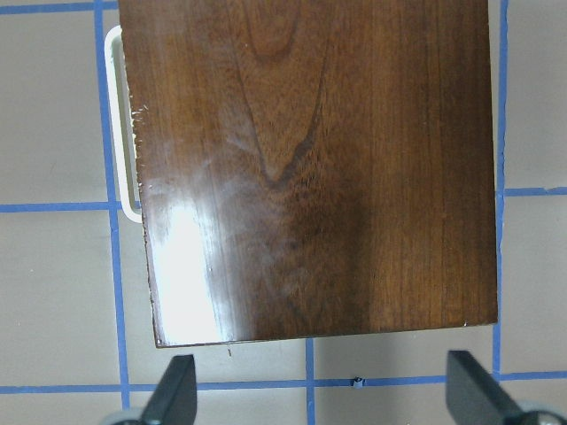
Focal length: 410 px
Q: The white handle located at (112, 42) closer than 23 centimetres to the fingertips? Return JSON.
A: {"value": false}
